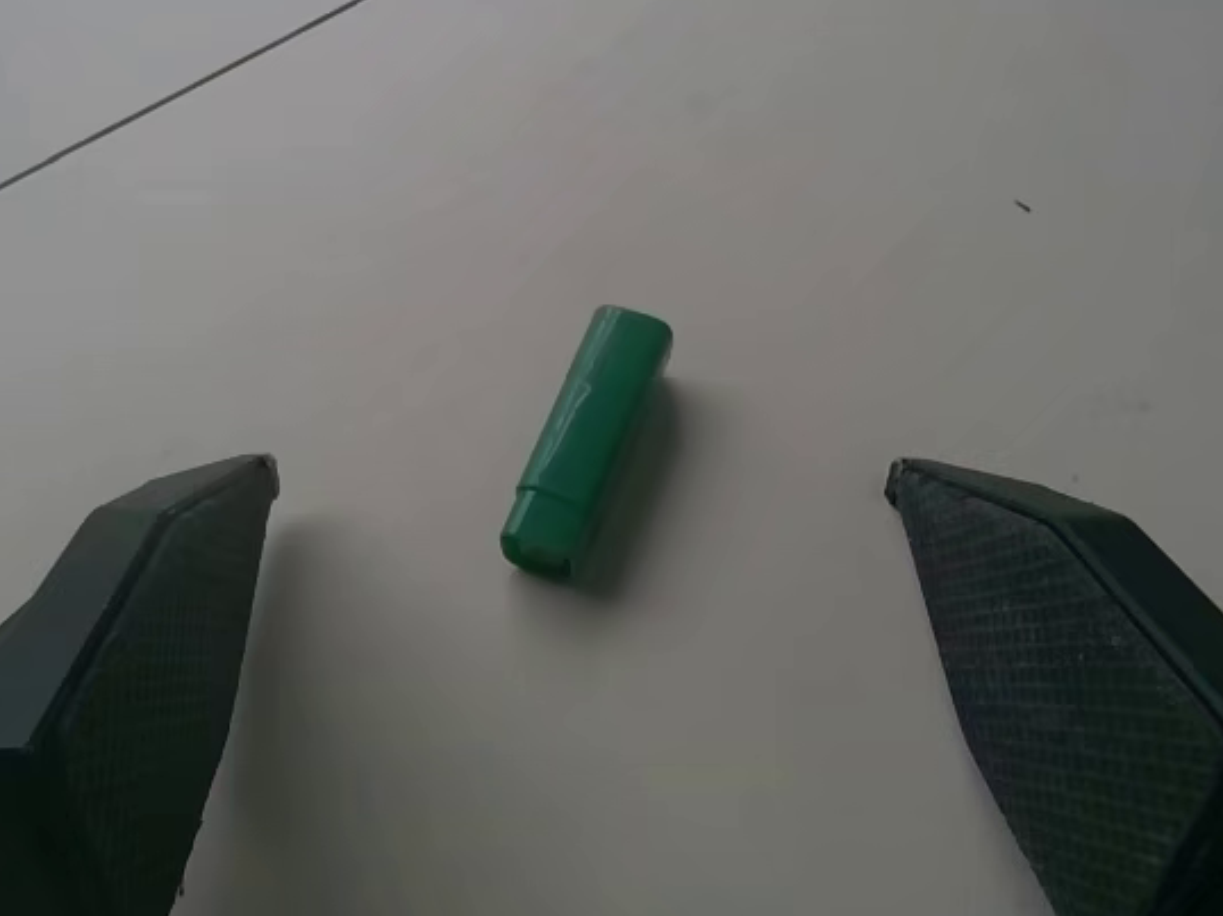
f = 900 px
### Measure longest side of the cap. Roughly is fine.
0.03m

### The cap is how far from the camera? Roughly is fine.
0.10m

